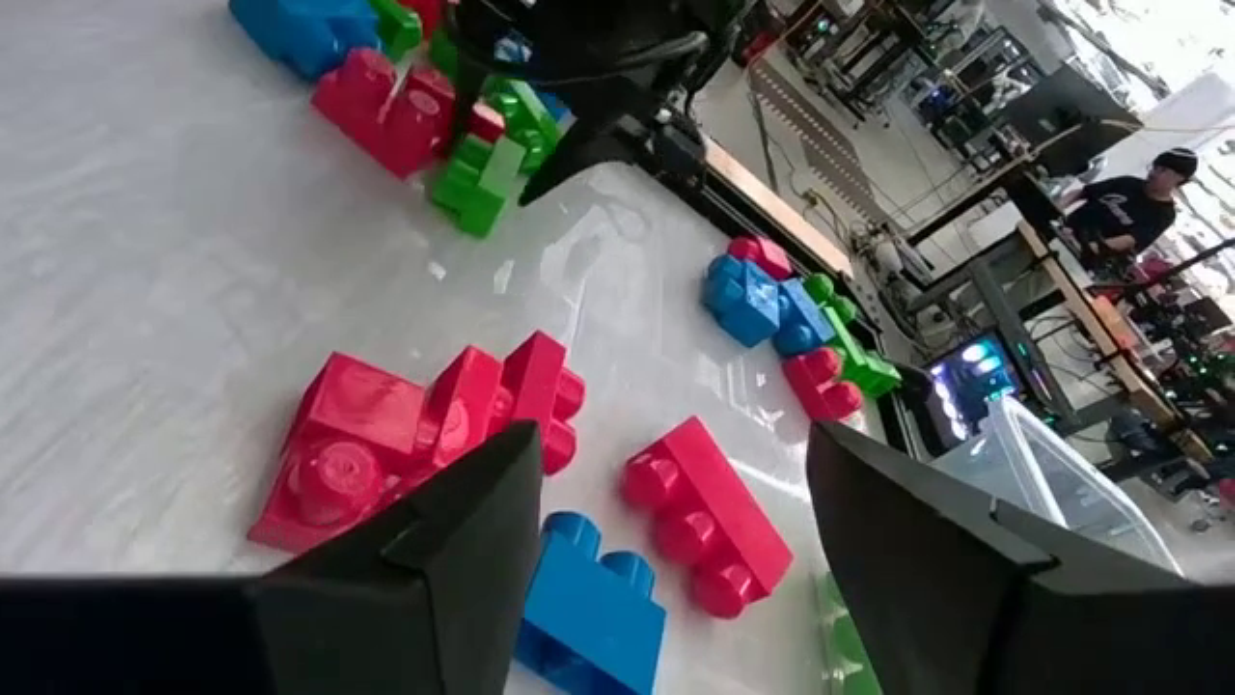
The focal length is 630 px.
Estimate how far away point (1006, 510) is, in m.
0.072
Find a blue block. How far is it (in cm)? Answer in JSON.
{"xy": [305, 31], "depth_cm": 33.3}
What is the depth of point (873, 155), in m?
4.514
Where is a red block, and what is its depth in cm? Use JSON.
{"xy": [714, 531], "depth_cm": 31.8}
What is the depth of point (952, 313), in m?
3.534
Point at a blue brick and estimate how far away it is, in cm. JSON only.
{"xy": [740, 288], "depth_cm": 49.3}
